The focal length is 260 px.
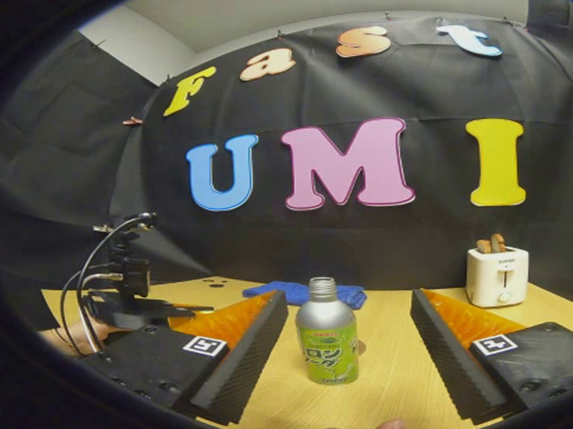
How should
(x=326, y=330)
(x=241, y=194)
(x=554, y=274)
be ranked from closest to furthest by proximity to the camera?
(x=326, y=330)
(x=554, y=274)
(x=241, y=194)

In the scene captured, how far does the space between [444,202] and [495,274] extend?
0.29m

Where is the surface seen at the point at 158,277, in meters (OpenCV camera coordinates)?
(-0.565, 0.289, 0.977)

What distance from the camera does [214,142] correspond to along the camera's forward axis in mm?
1030

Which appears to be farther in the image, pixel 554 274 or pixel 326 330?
pixel 554 274

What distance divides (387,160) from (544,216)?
0.54 m

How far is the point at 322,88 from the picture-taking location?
82.4 centimetres

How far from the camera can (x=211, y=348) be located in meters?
0.08

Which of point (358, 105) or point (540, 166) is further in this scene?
point (358, 105)

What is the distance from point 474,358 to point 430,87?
2.902ft

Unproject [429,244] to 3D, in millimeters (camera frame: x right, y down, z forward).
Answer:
(402, 98, 646)

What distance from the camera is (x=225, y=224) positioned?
0.99 m

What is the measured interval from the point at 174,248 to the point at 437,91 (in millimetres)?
1195

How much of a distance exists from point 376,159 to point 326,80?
0.40m

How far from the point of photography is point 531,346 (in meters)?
0.05

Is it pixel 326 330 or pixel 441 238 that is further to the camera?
pixel 441 238

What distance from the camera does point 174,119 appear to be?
3.804ft

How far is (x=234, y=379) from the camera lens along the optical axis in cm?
6.9

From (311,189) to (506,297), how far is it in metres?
0.66

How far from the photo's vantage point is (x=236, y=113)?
1.00 metres

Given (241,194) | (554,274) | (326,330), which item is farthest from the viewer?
(241,194)

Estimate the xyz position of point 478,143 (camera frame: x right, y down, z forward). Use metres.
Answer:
(0.548, -0.250, 0.575)

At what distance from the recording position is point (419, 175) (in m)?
0.66
